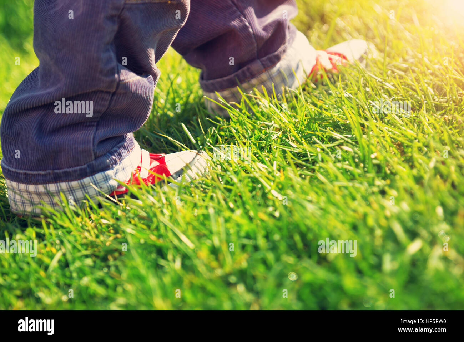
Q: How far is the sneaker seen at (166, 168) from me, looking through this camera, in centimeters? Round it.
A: 44 centimeters
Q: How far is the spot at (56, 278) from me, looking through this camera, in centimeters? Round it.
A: 36 centimeters
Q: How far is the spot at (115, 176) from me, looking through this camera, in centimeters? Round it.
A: 42 centimeters
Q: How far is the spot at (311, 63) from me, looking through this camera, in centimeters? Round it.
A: 54 centimeters
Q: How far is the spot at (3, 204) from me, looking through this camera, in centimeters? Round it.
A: 45 centimeters
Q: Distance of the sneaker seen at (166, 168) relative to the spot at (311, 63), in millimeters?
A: 201 millimeters
